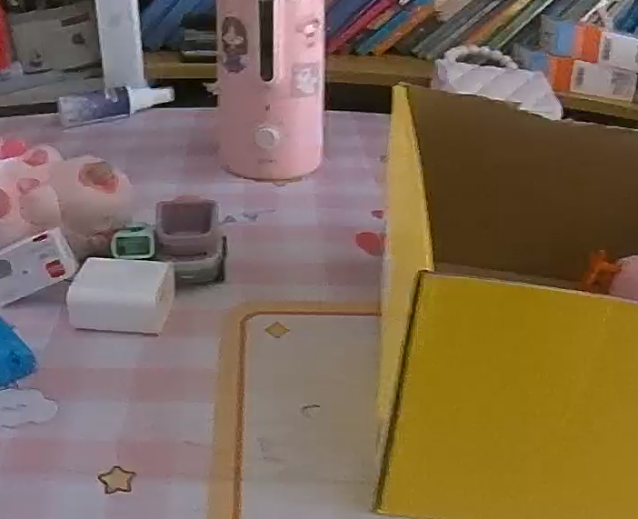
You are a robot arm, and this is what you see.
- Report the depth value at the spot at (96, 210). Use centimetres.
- 40.5 cm
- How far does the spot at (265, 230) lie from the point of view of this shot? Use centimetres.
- 48.2 cm
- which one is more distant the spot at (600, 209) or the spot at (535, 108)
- the spot at (535, 108)
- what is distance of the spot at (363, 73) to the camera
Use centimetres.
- 74.2 cm
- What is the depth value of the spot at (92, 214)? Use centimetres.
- 40.5 cm
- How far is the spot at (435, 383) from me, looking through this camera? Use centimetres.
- 23.2 cm
